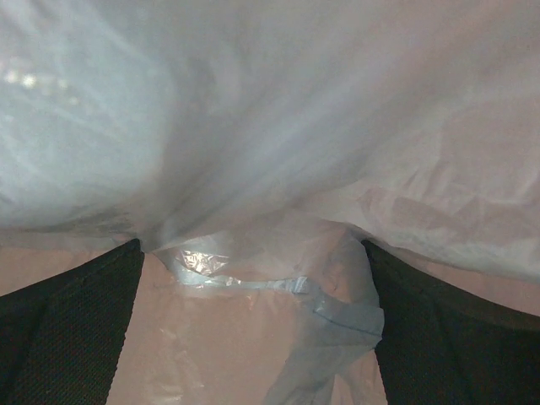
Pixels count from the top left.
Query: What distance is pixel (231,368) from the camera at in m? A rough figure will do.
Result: About 0.15 meters
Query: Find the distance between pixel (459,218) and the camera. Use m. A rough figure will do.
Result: About 0.13 meters
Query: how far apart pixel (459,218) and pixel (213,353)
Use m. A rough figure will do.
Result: About 0.11 meters
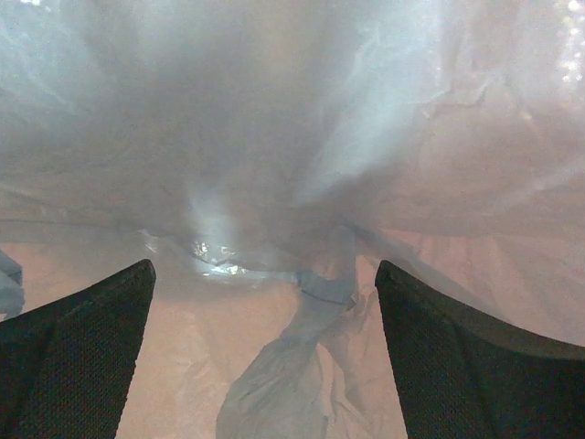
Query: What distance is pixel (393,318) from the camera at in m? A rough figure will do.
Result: About 0.13 meters
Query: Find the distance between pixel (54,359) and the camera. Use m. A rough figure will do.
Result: About 0.08 meters
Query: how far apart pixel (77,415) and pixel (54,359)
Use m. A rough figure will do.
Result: About 0.02 meters
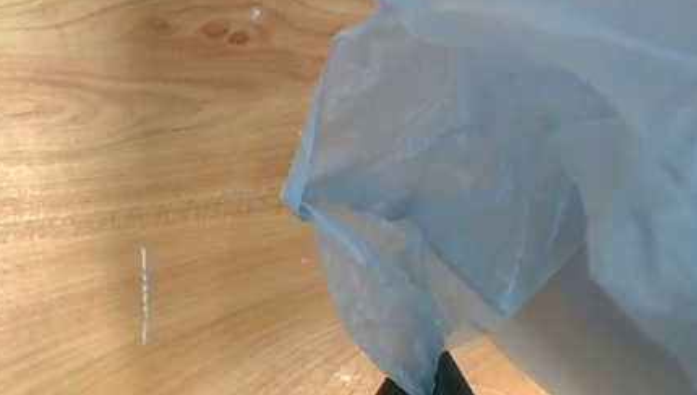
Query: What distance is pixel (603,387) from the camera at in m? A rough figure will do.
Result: About 0.16 meters
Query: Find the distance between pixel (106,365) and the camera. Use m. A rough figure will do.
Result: About 0.16 meters
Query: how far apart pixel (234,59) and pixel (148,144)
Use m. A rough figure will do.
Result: About 0.03 meters
